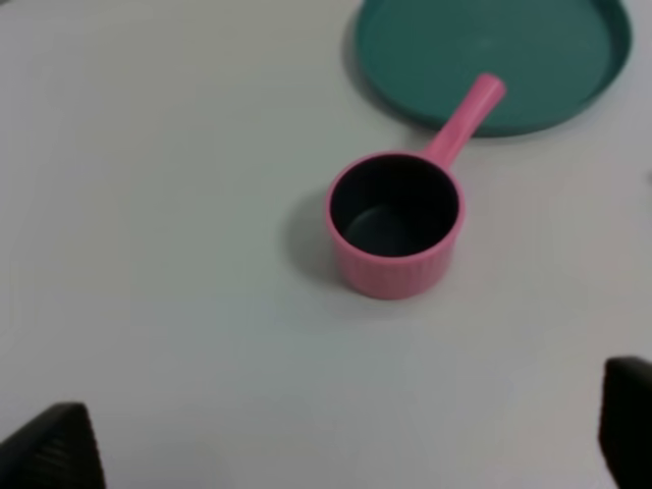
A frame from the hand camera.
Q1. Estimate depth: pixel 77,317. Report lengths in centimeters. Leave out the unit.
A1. 43.4

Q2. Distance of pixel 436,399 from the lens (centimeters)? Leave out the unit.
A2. 37.6

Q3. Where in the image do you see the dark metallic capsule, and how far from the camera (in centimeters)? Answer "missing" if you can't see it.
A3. missing

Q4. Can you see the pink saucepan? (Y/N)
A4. Y

